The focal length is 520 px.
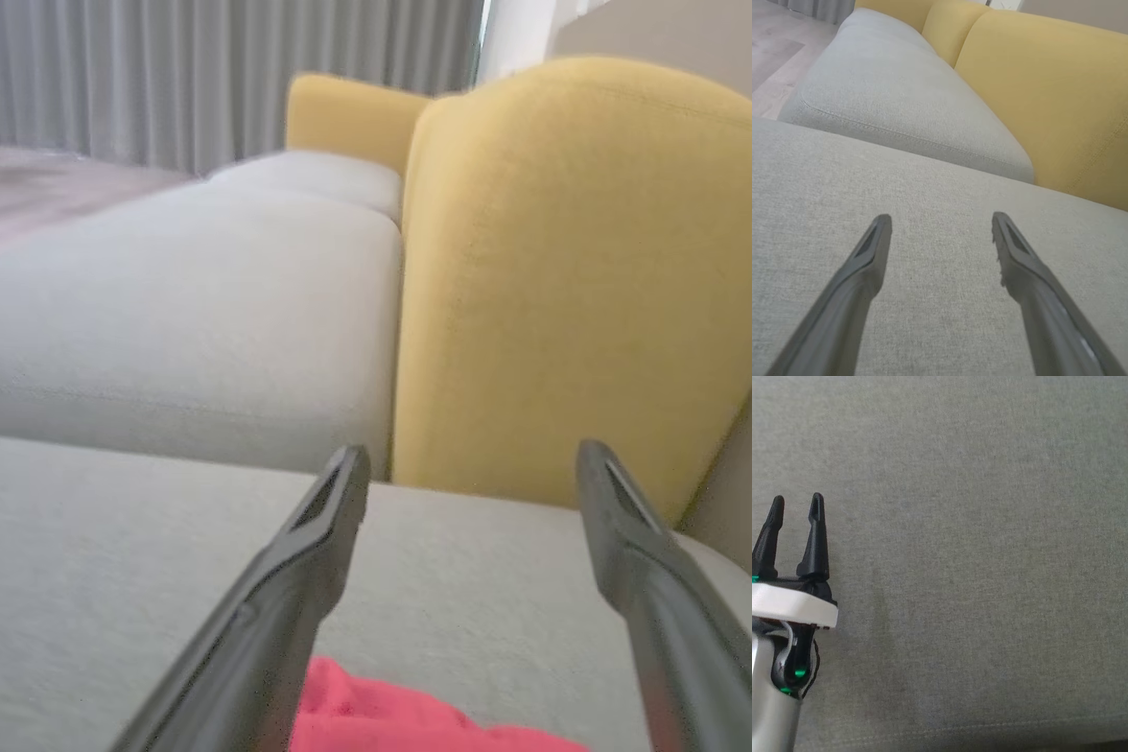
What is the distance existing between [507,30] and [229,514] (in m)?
2.497

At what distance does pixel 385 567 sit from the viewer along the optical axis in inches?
11.66

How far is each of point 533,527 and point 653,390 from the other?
0.162 meters

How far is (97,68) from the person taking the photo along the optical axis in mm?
3394

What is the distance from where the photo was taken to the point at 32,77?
3.440 metres

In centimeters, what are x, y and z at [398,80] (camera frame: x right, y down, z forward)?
(14.8, -180.0, 328.7)

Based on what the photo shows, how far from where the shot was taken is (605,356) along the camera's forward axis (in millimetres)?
394

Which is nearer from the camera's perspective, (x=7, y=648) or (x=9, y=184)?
(x=7, y=648)

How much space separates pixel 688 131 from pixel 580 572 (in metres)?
0.314

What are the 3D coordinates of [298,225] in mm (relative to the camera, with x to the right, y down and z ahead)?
(-145, -288, 1058)

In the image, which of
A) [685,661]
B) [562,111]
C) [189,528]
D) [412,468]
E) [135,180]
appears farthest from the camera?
[135,180]

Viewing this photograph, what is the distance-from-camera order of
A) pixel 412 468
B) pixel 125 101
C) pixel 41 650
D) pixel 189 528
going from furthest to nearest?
pixel 125 101, pixel 412 468, pixel 189 528, pixel 41 650

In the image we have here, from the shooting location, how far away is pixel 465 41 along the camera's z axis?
3.176 metres

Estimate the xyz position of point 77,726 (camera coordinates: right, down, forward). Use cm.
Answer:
(-11.3, 13.3, 20.1)

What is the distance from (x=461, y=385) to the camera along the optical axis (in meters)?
0.434

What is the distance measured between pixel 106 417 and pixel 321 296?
13.05 inches

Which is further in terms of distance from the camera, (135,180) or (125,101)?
(125,101)

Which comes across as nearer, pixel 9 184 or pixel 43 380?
pixel 43 380

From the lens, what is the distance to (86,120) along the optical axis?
3521 mm

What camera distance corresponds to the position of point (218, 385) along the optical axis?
0.529 m

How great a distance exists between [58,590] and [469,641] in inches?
7.87

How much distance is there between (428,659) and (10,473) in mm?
279

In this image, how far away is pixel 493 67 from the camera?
2.498 metres
